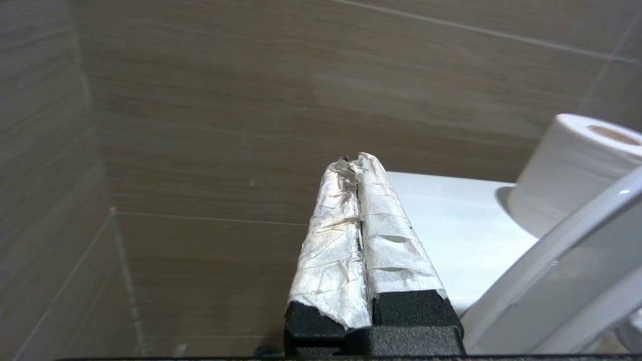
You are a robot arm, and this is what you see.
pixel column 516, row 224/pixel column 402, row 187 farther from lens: pixel column 402, row 187
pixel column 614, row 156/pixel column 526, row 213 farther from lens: pixel column 526, row 213
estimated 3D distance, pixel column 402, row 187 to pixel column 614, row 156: 7.2 inches
